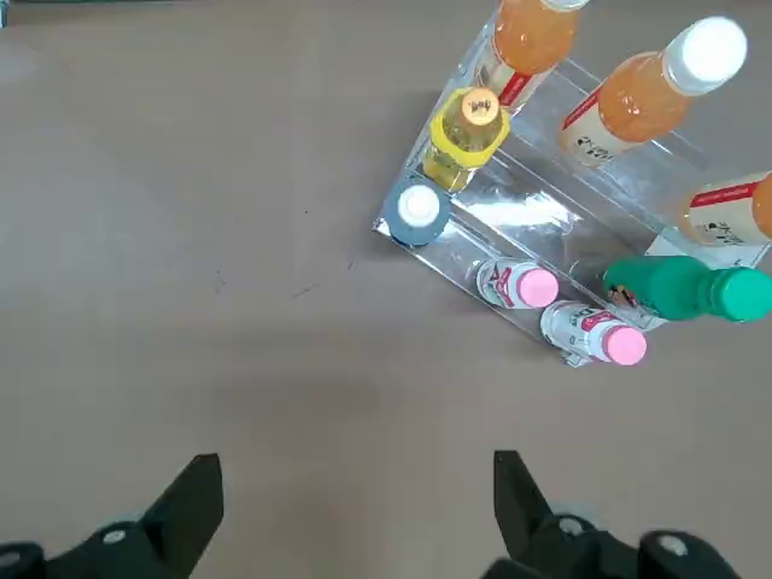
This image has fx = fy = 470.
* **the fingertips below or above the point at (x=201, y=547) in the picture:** Above
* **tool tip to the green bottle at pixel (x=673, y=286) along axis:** 28.6 cm
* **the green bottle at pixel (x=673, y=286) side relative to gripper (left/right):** Right
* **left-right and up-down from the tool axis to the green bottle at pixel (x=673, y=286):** Right: 27.6 cm and up: 2.7 cm
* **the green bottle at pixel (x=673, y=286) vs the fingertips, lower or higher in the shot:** Higher
